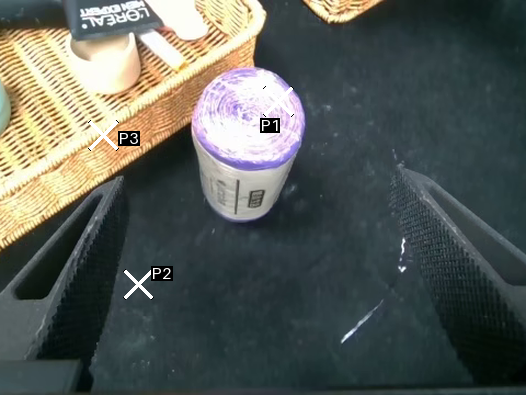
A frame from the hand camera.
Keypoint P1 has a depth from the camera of 8 in.
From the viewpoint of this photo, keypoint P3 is 9 in away.
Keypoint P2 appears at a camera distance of 10 in.
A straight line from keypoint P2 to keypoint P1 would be 7 in long.
